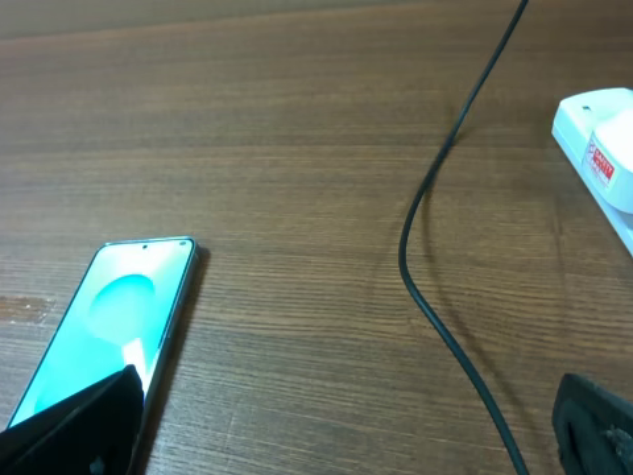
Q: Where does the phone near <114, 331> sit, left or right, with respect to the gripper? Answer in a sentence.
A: In the photo, the phone near <114, 331> is found to the left of the gripper.
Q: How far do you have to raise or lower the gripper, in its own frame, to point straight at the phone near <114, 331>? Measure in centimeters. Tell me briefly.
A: Move 7.0 cm down.
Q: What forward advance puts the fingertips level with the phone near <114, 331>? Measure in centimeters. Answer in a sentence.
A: Measured along the approach axis, the fingertips are short of the phone near <114, 331> by 11.3 cm.
